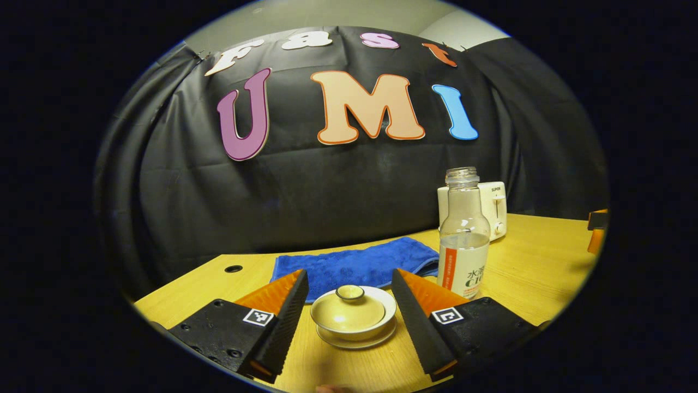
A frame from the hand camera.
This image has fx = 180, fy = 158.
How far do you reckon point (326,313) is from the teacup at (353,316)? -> 2.4 cm
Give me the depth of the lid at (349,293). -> 13.9 cm
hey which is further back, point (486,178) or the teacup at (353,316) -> point (486,178)
